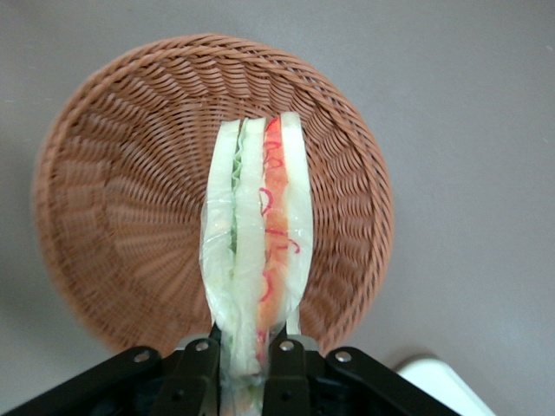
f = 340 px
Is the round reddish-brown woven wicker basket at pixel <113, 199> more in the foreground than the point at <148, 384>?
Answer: No
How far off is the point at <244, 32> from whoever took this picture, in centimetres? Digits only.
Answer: 29.3
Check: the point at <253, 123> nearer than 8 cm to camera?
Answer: No
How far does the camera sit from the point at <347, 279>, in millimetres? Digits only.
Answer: 293
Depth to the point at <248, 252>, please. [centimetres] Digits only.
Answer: 13.9
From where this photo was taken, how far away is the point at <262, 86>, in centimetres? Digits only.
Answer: 26.9
